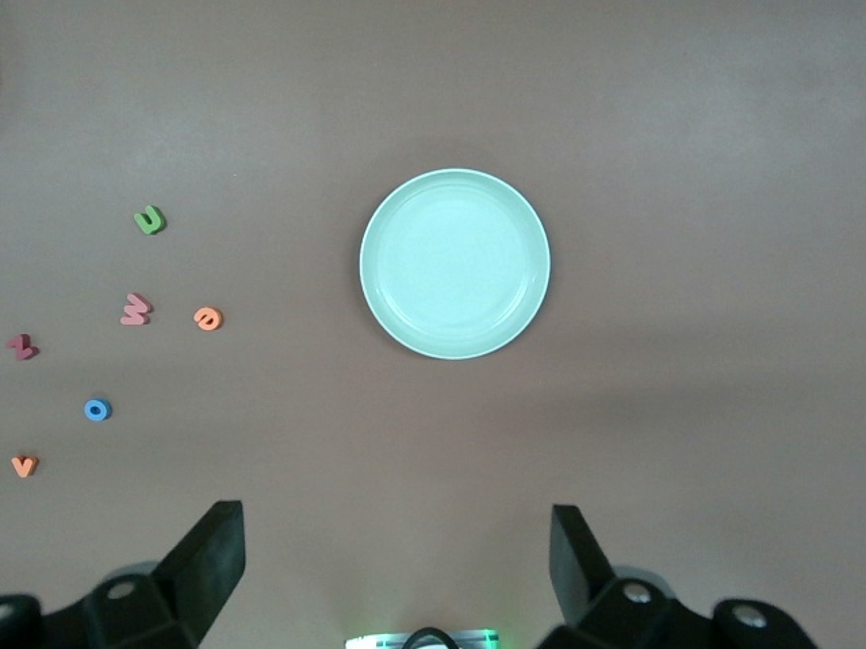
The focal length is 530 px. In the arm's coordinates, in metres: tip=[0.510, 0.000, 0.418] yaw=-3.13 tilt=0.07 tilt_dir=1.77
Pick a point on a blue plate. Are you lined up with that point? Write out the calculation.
Blue plate: pixel (455, 253)
Spot straight below the gripper: (418, 313)
Gap right in the picture ≈ 0.040 m
Gap up in the picture ≈ 0.065 m
Picture right, in the arm's axes = (cos(yaw), sin(yaw)) = (cos(-3.13), sin(-3.13)) = (-1.000, -0.012)
Picture up, in the arm's axes = (-sin(yaw), cos(yaw)) = (0.012, -1.000)
Move = gap right * picture right + gap up * picture up = 0.040 * (-1.000, -0.012) + 0.065 * (0.012, -1.000) = (-0.039, -0.065) m
Target = tip + move = (0.510, 0.000) + (-0.039, -0.065) = (0.471, -0.065) m
Length of the move = sqrt((-0.039)^2 + (-0.065)^2) = 0.076 m
Lined up (within 0.02 m)? 0.076 >= 0.02, so no
